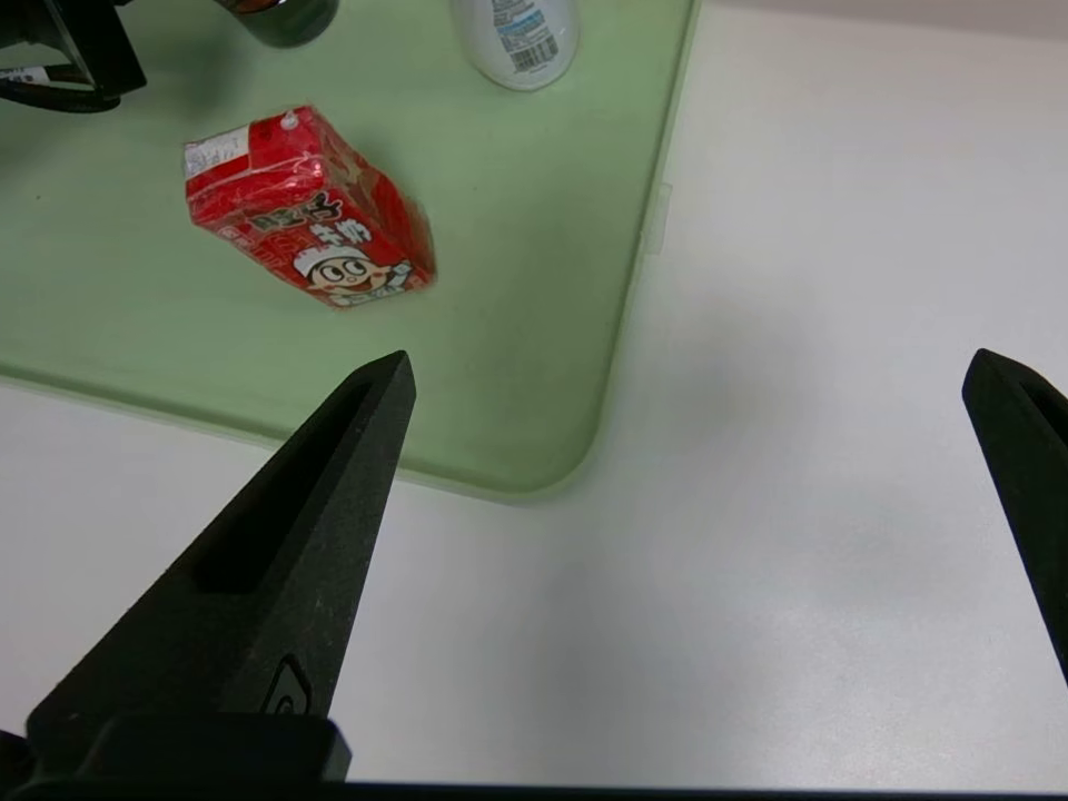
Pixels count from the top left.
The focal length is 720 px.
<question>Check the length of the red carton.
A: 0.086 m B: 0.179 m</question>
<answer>A</answer>
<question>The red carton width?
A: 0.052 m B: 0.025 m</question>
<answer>A</answer>
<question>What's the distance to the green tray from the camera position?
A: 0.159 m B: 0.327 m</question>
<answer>B</answer>
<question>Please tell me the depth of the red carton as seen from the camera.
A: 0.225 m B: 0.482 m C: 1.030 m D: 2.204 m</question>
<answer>A</answer>
